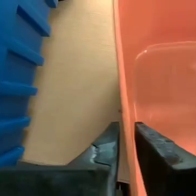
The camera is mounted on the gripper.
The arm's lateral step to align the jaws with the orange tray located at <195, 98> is 8.5 cm right.
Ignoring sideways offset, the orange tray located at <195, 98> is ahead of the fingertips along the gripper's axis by 9.1 cm.
